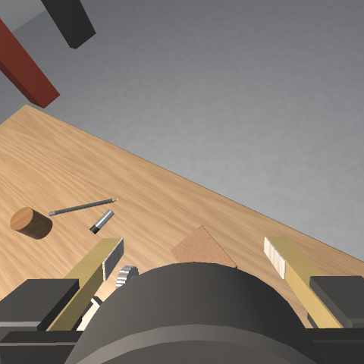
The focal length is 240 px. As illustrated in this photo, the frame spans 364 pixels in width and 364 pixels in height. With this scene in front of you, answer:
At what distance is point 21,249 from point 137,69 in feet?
7.585

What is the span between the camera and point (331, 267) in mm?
333

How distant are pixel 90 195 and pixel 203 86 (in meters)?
1.806

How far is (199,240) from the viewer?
35.8 cm

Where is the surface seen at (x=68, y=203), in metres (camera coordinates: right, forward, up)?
(-0.235, 0.506, -0.045)

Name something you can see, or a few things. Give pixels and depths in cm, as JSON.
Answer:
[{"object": "cylinder", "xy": [31, 223], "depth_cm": 43.8}, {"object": "battery", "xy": [101, 221], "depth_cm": 44.8}, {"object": "pencil", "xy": [82, 207], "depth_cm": 48.3}, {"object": "box", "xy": [201, 249], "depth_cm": 34.9}]

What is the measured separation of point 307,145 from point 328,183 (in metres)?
0.297

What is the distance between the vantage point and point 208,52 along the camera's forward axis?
2.303m

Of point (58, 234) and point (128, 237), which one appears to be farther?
point (58, 234)

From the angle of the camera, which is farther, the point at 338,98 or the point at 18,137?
the point at 338,98

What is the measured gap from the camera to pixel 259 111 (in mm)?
1751

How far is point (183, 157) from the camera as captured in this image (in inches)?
66.01

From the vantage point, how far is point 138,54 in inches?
101.12

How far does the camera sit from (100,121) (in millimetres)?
2094

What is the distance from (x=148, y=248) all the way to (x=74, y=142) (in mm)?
357

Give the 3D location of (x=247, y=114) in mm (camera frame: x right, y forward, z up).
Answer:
(493, 1756, 503)

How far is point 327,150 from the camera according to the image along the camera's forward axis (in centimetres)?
144.8
